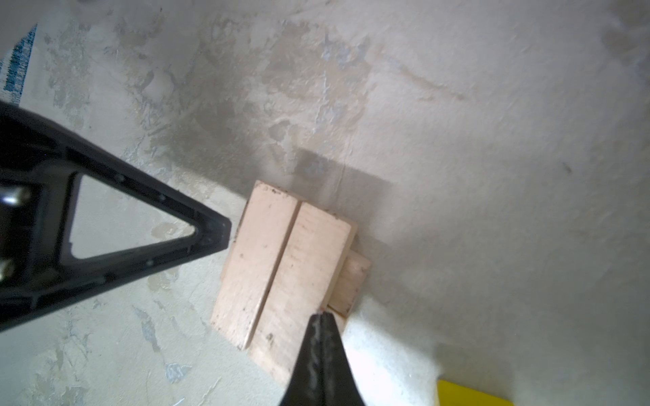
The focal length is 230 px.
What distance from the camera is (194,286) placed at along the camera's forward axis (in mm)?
163

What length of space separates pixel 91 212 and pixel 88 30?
6.81 inches

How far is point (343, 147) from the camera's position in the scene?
12.6 cm

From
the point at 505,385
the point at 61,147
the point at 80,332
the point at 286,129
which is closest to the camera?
the point at 61,147

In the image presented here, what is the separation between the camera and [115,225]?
7.88 inches

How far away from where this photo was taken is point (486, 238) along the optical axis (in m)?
0.100

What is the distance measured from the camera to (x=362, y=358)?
0.117 metres

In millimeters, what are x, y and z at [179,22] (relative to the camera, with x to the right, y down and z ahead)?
(-112, -131, 181)

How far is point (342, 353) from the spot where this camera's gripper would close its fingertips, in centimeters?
2.4

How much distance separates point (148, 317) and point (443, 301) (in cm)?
21.0

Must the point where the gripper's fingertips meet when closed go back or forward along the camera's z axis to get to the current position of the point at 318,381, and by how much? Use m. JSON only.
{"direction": "back", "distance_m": 0.031}

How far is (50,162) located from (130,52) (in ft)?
0.620

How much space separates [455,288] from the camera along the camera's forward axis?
0.104 m

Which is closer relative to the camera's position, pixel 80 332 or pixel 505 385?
pixel 505 385

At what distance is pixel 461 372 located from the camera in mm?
102

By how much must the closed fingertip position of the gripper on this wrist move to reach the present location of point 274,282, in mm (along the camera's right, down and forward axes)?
(-21, -15, 12)

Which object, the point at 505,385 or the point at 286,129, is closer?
the point at 505,385

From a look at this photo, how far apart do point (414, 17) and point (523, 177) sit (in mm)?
88

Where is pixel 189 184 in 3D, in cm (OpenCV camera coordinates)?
(-9.7, -1.0, 16.9)

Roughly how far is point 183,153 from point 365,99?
0.138 meters

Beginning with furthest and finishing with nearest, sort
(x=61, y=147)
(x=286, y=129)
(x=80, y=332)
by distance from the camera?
1. (x=80, y=332)
2. (x=286, y=129)
3. (x=61, y=147)

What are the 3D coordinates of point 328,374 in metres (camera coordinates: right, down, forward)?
(0.002, 0.046, 0.064)

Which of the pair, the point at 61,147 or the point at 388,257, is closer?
the point at 61,147

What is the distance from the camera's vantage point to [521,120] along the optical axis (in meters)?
0.097

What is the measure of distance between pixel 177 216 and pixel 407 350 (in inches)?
4.77

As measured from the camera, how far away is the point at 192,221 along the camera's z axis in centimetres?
10.4

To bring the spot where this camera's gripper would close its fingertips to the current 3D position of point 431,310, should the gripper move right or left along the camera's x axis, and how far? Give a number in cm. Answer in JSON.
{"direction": "right", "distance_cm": 5.2}
